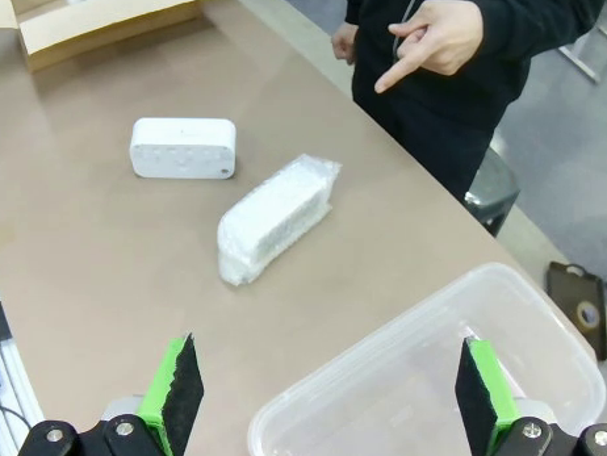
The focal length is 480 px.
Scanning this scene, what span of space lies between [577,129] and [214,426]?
103.19 inches

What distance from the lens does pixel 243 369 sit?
0.491 metres

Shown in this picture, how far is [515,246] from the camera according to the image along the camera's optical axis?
1.802 meters

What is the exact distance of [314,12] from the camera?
2.570 meters

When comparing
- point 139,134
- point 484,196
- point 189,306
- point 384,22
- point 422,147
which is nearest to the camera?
point 189,306

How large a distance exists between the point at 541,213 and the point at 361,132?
156.7 centimetres

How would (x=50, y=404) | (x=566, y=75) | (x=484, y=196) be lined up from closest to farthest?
1. (x=50, y=404)
2. (x=484, y=196)
3. (x=566, y=75)

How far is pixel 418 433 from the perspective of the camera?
1.544 ft

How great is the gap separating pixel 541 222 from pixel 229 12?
5.359ft

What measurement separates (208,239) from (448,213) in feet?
1.084

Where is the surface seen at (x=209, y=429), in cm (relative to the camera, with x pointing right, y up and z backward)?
(-9.5, -20.5, -45.0)

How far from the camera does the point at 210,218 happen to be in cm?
59.8

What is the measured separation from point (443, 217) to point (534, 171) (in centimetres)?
173.2

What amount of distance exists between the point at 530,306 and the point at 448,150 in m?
0.423

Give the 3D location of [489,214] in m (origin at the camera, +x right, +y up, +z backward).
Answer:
(0.577, 0.038, -1.406)

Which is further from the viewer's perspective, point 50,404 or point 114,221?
point 114,221

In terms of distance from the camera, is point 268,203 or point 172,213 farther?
point 172,213

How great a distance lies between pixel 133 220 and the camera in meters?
0.581

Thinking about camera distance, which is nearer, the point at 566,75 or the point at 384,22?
the point at 384,22

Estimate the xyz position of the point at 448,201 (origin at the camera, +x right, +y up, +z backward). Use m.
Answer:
(0.208, 0.037, -0.662)

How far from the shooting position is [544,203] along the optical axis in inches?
78.36

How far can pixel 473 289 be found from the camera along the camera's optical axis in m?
0.481

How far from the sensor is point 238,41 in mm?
828
